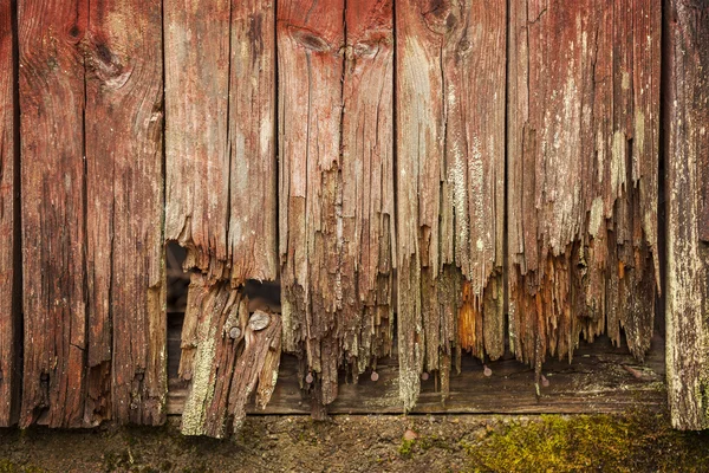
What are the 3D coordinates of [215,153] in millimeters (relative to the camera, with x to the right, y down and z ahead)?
(-429, -258, 2195)

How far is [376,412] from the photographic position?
2.31 m

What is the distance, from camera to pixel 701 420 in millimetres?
2182

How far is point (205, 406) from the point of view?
7.33 ft

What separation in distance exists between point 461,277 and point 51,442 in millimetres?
1418

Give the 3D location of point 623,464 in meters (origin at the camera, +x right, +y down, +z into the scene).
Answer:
(0.85, 0.72, 2.24)

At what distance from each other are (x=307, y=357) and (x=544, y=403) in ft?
2.56

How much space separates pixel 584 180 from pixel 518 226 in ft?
0.80

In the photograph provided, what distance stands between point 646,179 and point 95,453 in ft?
6.36

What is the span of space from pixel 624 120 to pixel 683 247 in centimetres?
43

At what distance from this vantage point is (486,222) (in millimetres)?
2186

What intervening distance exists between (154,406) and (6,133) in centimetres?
97

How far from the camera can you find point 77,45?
7.14 ft

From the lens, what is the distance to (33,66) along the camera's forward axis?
2182mm

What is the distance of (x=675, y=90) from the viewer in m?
2.13

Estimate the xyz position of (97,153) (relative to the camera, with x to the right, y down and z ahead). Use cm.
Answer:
(-80, -26, 220)

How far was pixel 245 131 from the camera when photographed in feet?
7.18

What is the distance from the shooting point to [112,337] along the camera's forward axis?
224 centimetres
